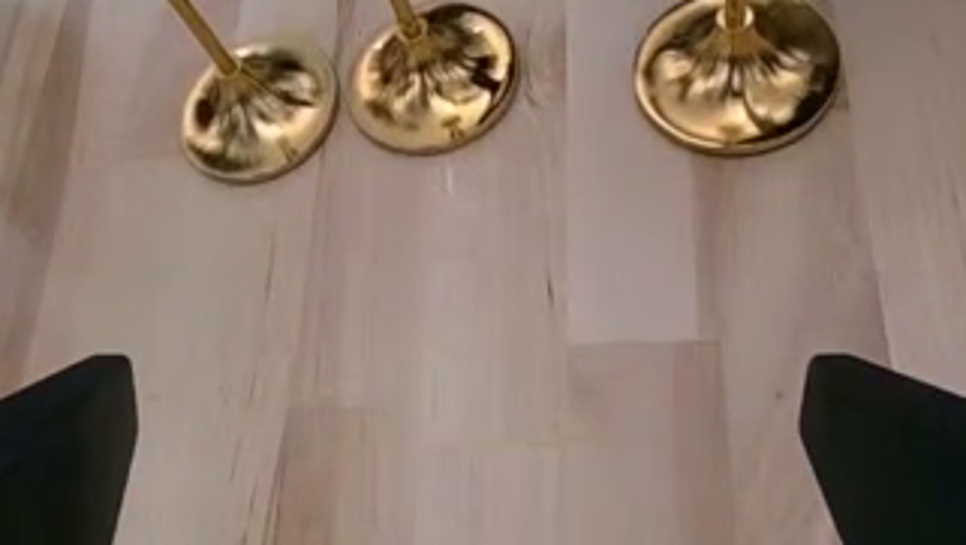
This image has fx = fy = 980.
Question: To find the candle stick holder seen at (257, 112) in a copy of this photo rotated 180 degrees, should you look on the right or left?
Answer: right

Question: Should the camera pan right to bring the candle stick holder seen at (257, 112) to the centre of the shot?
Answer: no

